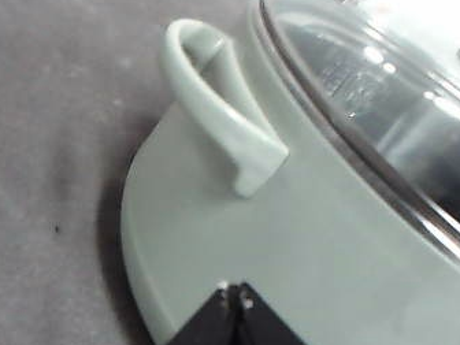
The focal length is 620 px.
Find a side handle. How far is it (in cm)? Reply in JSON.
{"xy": [241, 130], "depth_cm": 19.8}
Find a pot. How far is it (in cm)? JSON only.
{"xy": [399, 184], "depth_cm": 18.9}
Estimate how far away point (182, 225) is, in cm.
24.2
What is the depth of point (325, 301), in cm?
20.3
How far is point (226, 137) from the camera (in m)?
0.200
